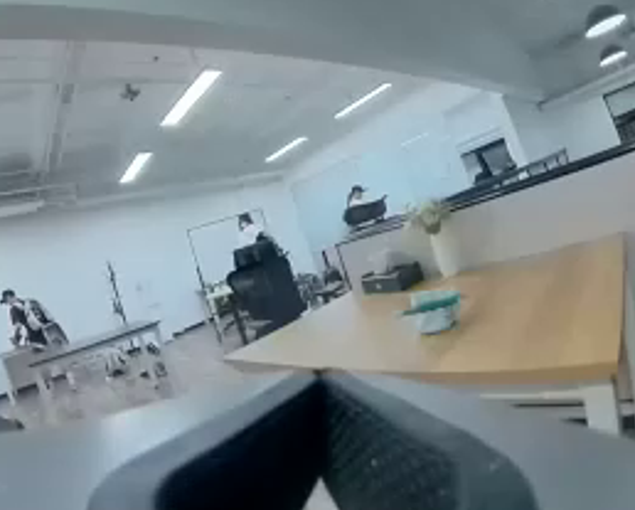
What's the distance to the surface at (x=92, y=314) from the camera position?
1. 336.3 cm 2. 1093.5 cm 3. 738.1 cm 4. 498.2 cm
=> 4
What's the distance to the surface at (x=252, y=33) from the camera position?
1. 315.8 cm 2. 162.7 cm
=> 2
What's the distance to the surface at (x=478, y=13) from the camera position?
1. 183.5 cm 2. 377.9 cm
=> 2
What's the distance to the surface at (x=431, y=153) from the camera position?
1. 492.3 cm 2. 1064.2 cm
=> 1
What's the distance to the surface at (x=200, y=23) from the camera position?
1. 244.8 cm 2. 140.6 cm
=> 2
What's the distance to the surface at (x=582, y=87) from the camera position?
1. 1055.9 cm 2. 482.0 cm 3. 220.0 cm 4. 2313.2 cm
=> 2
